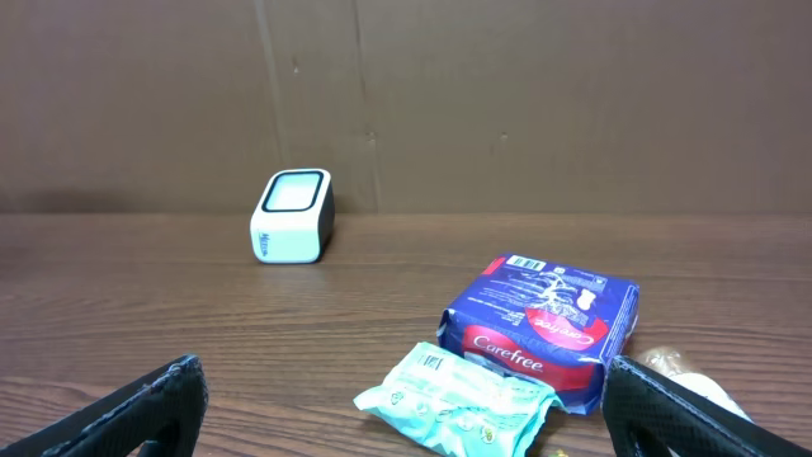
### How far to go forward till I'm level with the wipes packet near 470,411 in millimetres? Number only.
124

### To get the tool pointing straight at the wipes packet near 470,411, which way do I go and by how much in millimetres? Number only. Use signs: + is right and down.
44, 152

